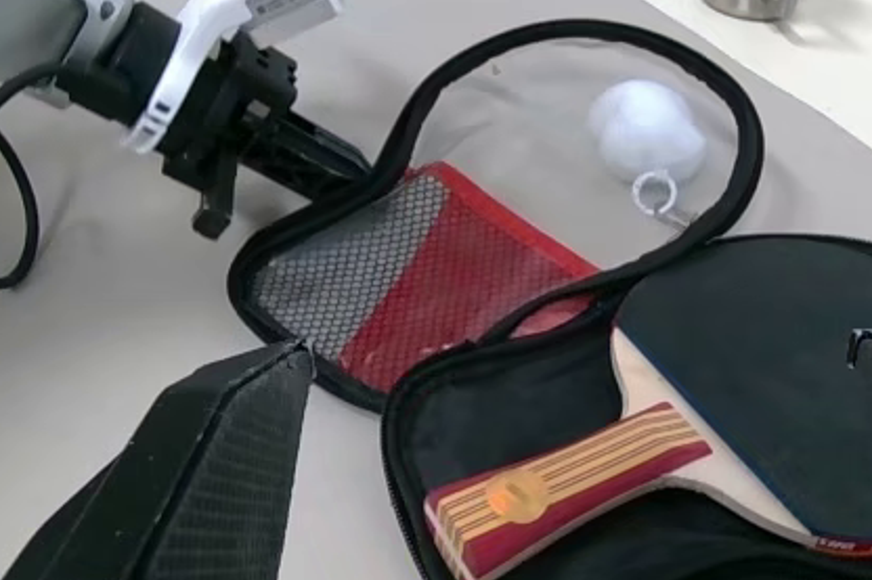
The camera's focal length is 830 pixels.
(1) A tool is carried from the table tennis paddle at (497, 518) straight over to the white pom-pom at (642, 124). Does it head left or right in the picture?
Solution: right
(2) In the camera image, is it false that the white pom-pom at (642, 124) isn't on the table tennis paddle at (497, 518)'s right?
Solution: yes
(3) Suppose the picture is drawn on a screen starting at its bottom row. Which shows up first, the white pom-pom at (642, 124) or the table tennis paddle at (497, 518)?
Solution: the table tennis paddle
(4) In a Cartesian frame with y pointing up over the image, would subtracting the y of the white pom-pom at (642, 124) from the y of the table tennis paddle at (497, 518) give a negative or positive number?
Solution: negative
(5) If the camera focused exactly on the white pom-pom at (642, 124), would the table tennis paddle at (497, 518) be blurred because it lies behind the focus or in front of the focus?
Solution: in front of the focus
